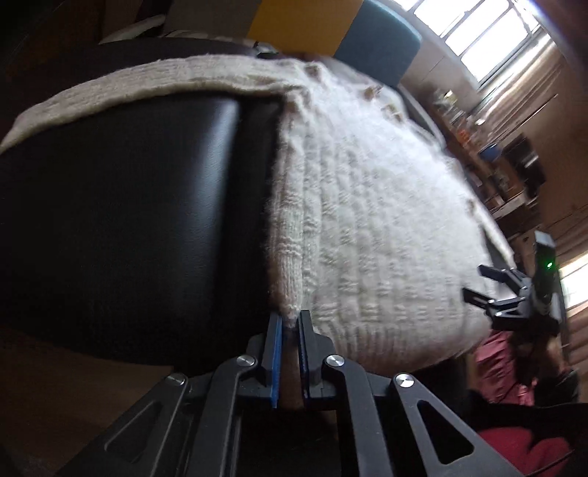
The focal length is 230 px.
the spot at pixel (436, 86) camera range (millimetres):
957
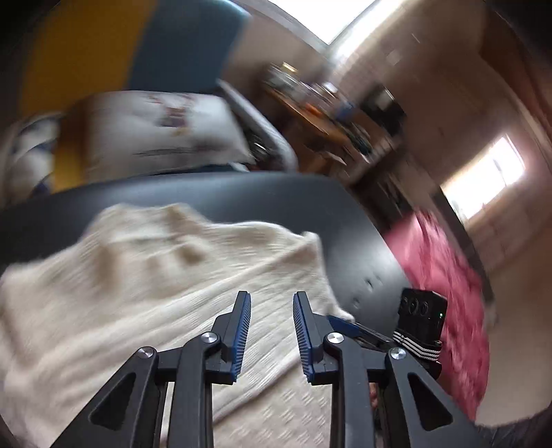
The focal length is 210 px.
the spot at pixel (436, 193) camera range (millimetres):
2156
